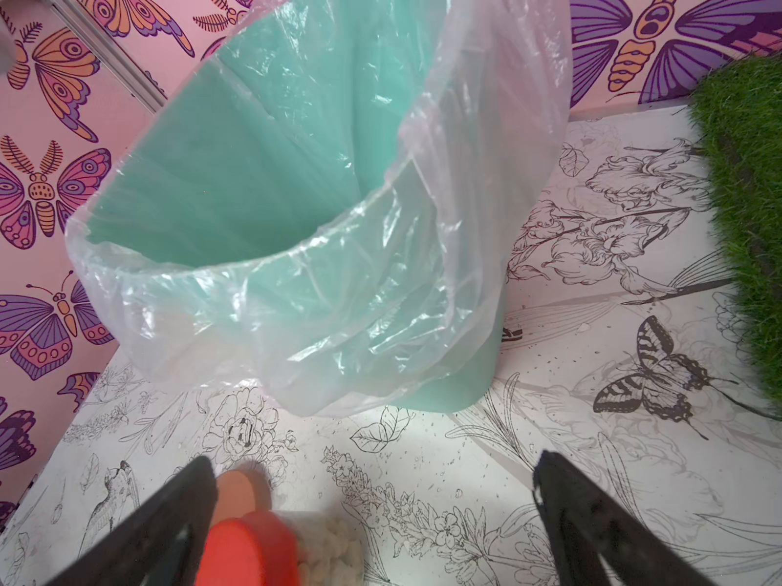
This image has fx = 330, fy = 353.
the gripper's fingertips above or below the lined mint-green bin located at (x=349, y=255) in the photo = below
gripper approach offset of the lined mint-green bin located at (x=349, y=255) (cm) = 3
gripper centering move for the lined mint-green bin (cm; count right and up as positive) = [-1, +5]
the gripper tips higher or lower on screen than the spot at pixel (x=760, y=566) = higher
